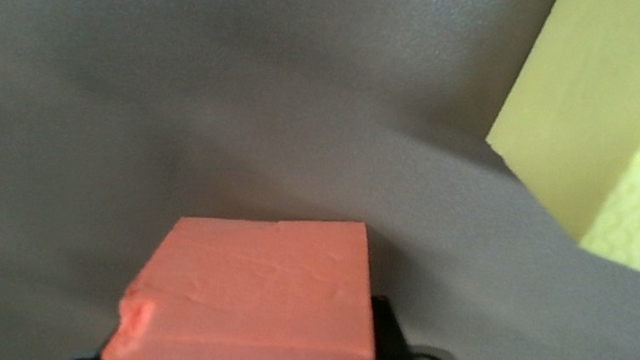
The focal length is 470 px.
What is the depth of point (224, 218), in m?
0.157
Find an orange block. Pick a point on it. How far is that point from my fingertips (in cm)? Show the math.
Where the fingertips would meet: pixel (263, 312), depth ≈ 16.4 cm
Orange block: pixel (244, 332), depth ≈ 9.9 cm
Forward = object depth - fingertip depth = 9.9 - 16.4 = -6.5 cm
Right of the fingertips ≈ 0.0 cm
Down from the fingertips ≈ -1.9 cm
Total distance = √(forward² + right² + down²) = √((-6.5)² + 0.0² + (-1.9)²) = 6.8 cm
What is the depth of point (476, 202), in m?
0.142
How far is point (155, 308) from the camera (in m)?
0.107
